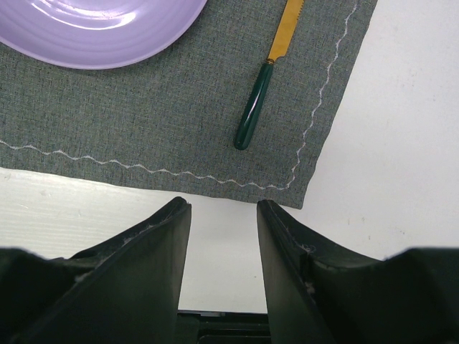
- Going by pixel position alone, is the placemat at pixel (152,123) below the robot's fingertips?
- no
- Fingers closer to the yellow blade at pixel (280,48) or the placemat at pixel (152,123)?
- the placemat
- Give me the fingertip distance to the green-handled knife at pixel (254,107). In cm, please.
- 13.4 centimeters
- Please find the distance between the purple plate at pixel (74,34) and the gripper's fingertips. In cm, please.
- 18.0 centimeters
